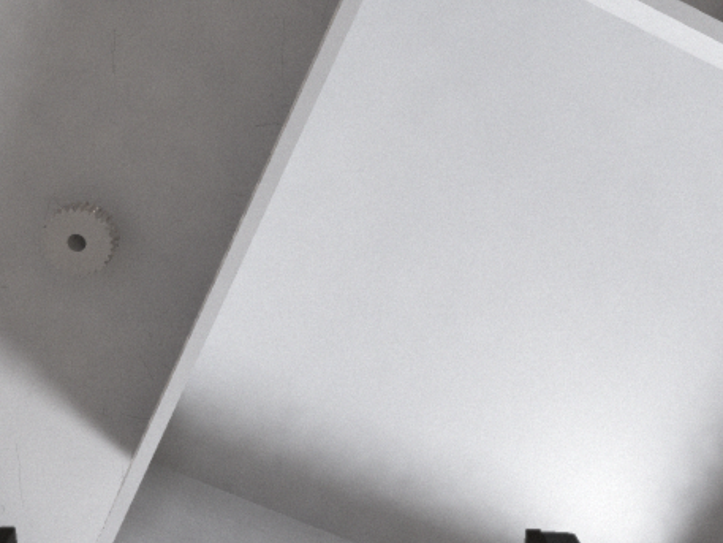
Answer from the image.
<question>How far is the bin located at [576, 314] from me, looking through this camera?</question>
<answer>38.0 cm.</answer>
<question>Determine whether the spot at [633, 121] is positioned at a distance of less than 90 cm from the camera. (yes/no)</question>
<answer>Yes.</answer>
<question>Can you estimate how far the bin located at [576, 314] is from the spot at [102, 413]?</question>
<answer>22.9 cm.</answer>
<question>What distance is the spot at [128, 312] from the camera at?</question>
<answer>37.8 cm.</answer>
